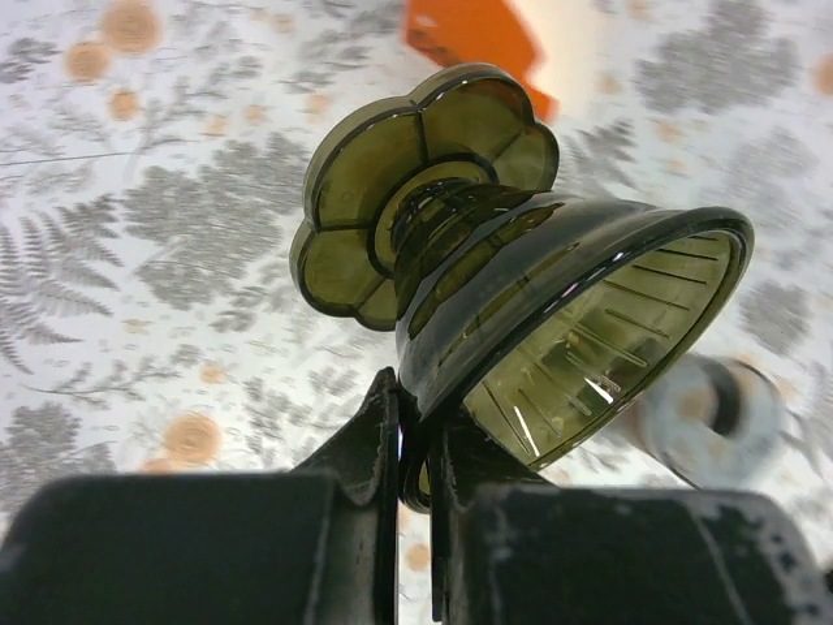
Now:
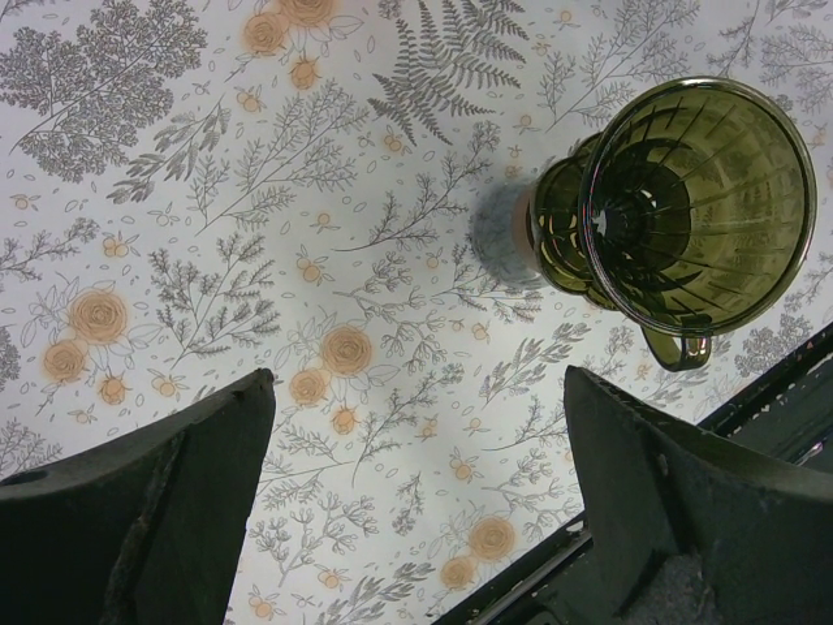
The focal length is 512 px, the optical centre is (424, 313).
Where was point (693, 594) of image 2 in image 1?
on the gripper
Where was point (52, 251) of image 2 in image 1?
[156, 375]
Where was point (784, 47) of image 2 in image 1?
out of view
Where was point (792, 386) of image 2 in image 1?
out of view
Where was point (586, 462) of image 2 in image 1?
on the gripper
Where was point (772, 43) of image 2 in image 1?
out of view
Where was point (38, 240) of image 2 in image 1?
[144, 363]
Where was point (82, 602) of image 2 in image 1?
on the gripper
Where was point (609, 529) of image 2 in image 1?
on the gripper
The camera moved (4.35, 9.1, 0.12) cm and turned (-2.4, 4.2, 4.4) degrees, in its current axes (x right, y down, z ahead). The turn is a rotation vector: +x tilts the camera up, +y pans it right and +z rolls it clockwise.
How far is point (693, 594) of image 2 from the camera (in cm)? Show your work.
Match in image 1: it moves with the camera, so can't triangulate
Depth by eye ≈ 7.9 cm
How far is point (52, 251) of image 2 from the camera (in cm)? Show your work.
Match in image 1: (156, 375)
Lens distortion: small
Corrected for the turn = (156, 375) rotated by (2.4, -4.2, -4.4) degrees = (113, 378)
Shift in y = 378 - 251 = 127 px
Pixels from centre = 378 - 313 = 65 px
Depth = (focal length × move down - pixels from centre × move ahead) / shift = (512 × 9.1 - 65 × 0.12) / 127 = (4659.2 - 7.8) / 127 = 4651.4 / 127 = 36.6 cm
